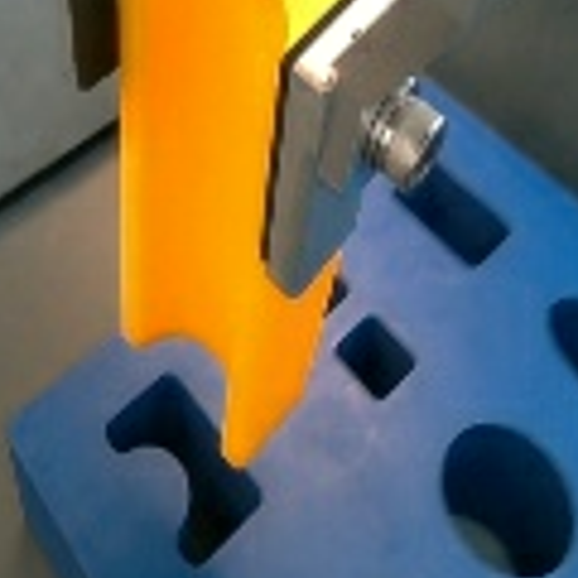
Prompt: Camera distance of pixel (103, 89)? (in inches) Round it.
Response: about 15 inches

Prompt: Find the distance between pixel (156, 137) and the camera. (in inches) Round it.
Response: about 7 inches

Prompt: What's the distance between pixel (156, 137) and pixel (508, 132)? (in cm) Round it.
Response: about 30 centimetres

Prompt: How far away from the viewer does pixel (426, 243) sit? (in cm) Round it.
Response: about 31 centimetres

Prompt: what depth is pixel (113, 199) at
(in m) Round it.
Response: about 0.37 metres

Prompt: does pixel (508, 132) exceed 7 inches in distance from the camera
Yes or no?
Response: yes

